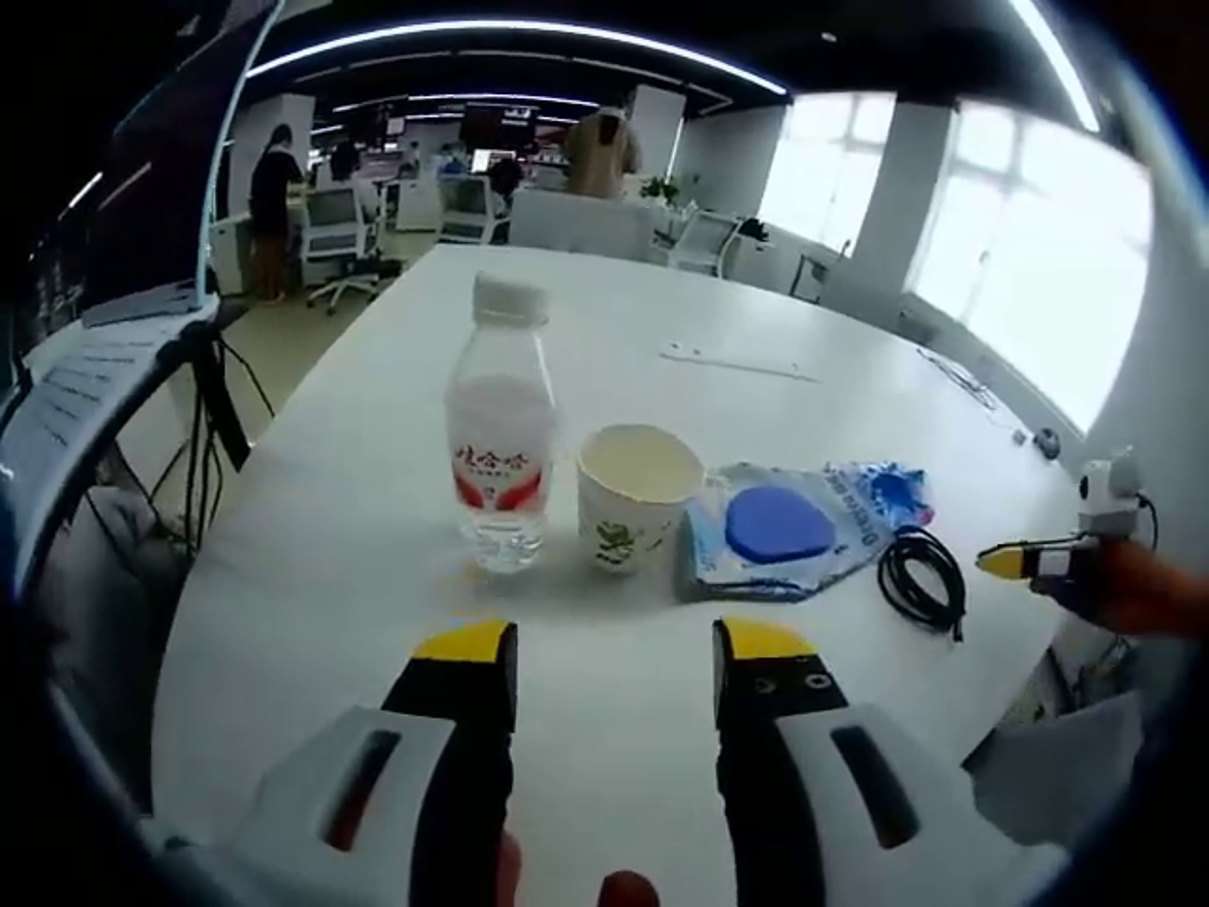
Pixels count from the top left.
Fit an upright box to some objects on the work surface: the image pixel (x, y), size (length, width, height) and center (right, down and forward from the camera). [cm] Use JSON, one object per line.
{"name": "white paper cup", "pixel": [635, 482], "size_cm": [6.6, 5.9, 7.9], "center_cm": [1.4, 3.6, 24.5]}

